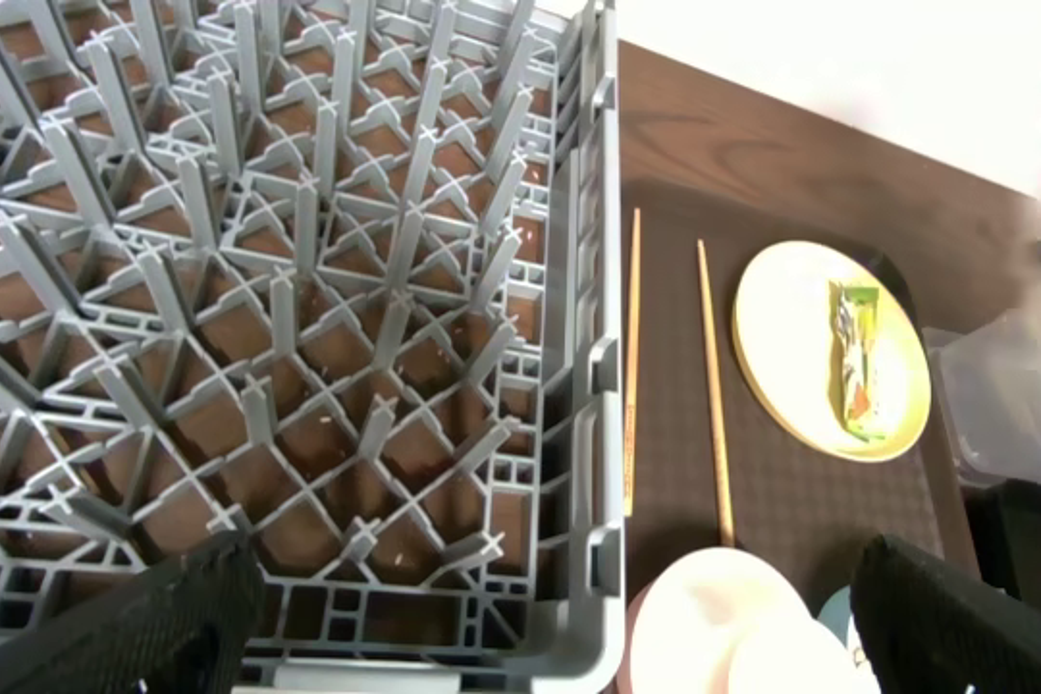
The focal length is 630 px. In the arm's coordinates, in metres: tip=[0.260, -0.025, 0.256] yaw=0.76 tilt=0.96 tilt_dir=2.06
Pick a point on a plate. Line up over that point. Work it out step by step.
Plate: pixel (789, 349)
Where the gripper would land: (363, 626)
Offset right in the picture ≈ 0.298 m
Offset up in the picture ≈ 0.204 m
Picture right, in the arm's axes = (cos(yaw), sin(yaw)) = (cos(0.76), sin(0.76)) = (0.725, 0.689)
Picture up, in the arm's axes = (-sin(yaw), cos(yaw)) = (-0.689, 0.725)
Move = offset right · picture right + offset up · picture up = 0.298 · (0.725, 0.689) + 0.204 · (-0.689, 0.725) = (0.075, 0.353) m
New position = tip + move = (0.260, -0.025) + (0.075, 0.353) = (0.335, 0.328) m
Length of the move = √(0.075² + 0.353²) = 0.361 m
Lined up before the move (within 0.02 m)? 0.361 ≥ 0.02, so no
